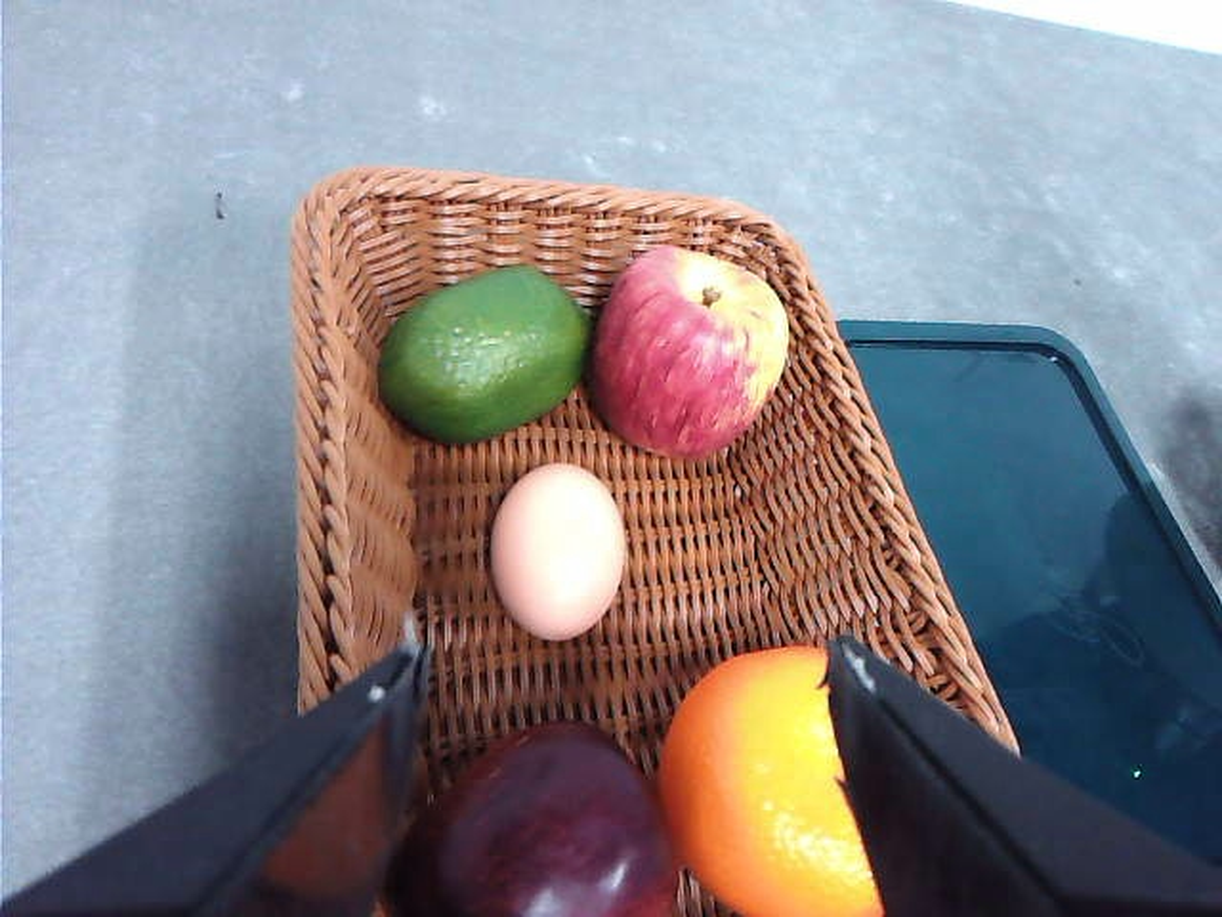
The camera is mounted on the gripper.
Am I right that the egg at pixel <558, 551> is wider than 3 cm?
Yes
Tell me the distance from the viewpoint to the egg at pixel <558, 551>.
Approx. 0.270 m
